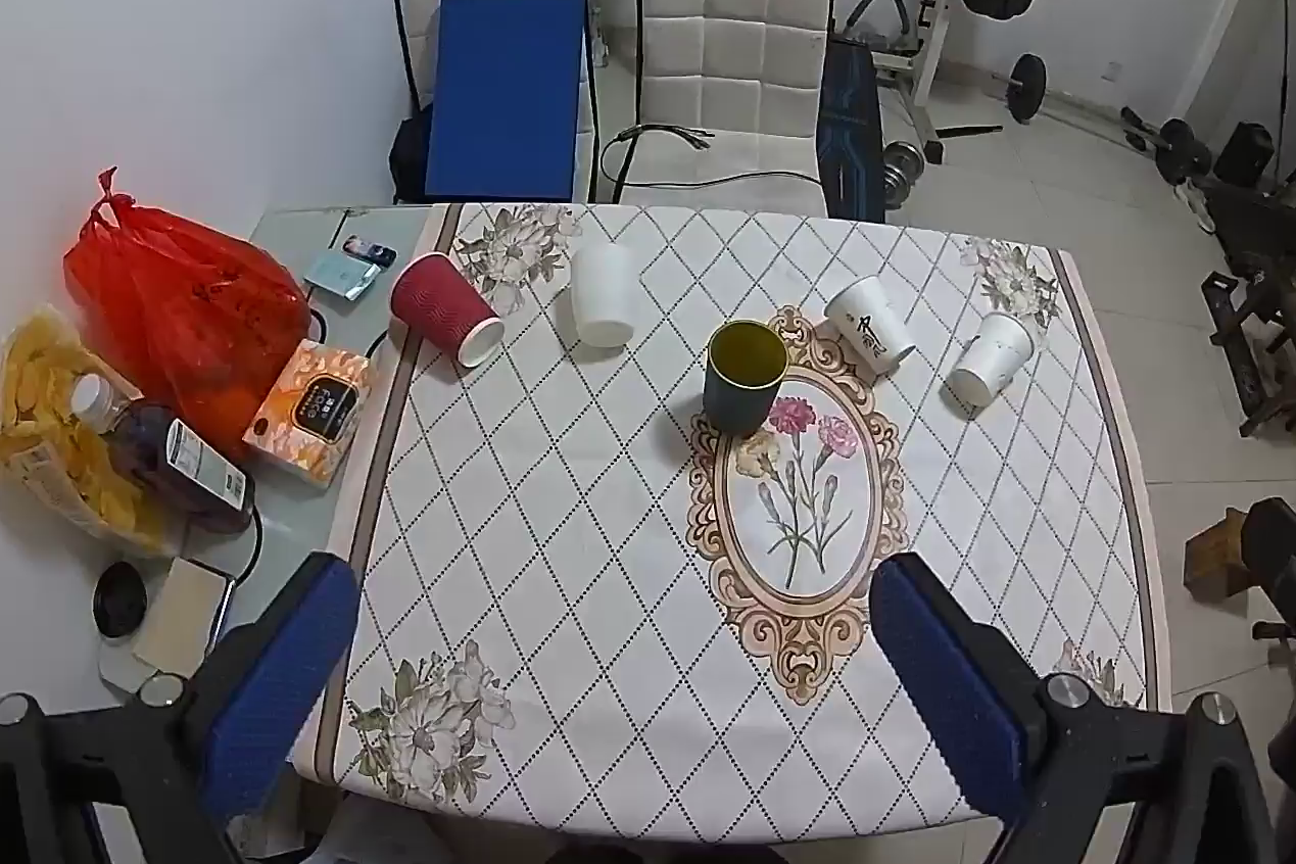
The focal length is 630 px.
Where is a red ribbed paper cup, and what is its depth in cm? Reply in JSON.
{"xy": [431, 298], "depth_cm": 56.0}
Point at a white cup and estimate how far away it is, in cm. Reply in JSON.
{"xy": [862, 312], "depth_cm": 55.9}
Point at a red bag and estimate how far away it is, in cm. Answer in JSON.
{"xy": [187, 307], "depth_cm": 47.9}
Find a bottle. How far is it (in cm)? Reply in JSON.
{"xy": [153, 445], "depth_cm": 39.7}
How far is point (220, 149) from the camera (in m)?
0.676
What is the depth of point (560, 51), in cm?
107.7
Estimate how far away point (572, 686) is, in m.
0.424
